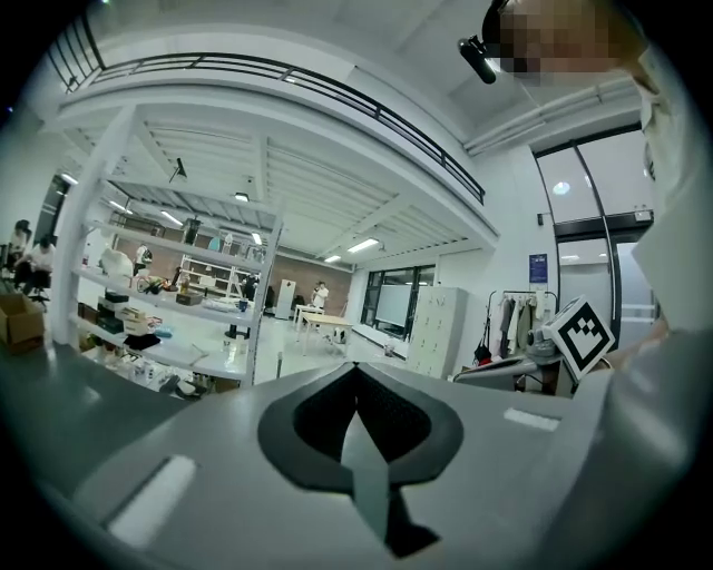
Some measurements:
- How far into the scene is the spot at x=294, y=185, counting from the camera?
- It's about 7.8 feet away.
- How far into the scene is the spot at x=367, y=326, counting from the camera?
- It's about 18.6 feet away.
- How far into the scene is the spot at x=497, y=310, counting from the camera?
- It's about 6.9 feet away.
